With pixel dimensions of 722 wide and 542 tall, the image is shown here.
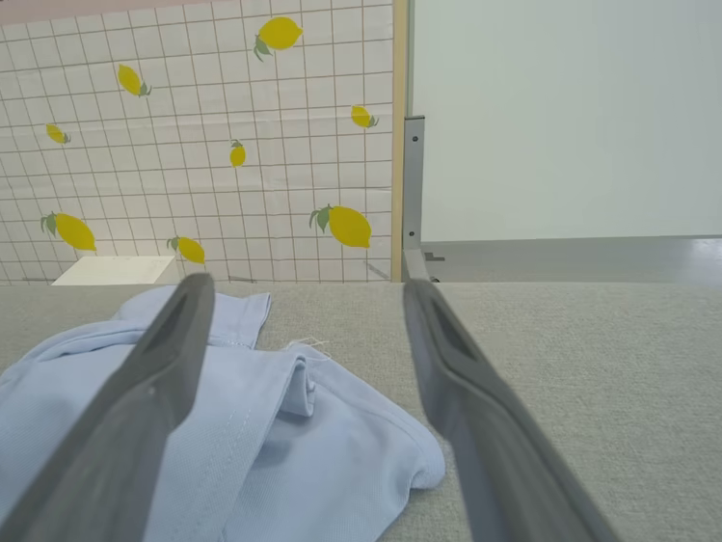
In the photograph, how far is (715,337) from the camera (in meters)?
0.383

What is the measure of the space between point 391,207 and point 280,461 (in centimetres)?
70.9

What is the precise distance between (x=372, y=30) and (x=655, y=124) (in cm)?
62.2

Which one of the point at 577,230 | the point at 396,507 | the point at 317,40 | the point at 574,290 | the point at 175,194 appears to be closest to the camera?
the point at 396,507

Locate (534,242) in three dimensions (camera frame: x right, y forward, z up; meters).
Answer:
(0.390, 1.150, 0.067)

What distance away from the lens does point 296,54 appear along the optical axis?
0.783m

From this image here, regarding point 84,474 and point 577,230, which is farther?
point 577,230

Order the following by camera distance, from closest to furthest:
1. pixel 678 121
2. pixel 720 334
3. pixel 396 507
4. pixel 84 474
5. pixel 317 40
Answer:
pixel 84 474 < pixel 396 507 < pixel 720 334 < pixel 317 40 < pixel 678 121

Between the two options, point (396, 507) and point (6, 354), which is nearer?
point (396, 507)

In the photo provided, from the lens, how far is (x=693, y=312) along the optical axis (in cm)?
41.2

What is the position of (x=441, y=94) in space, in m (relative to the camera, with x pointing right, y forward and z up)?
(0.164, 0.983, 0.358)

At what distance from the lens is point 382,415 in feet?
0.921

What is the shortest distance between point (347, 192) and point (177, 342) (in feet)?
2.738

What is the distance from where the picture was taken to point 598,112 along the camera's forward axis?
3.287 feet

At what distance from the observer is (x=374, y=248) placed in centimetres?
96.2

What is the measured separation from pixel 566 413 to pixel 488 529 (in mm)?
257

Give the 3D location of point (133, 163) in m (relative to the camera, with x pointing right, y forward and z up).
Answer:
(-0.443, 0.875, 0.211)

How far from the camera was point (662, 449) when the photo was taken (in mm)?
283

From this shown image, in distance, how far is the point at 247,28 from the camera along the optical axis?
0.762m

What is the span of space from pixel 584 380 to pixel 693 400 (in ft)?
0.197

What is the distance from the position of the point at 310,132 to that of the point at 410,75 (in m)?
0.249

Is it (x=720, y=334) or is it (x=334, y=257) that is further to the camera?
(x=334, y=257)

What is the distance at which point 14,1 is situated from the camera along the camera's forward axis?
72.2 centimetres
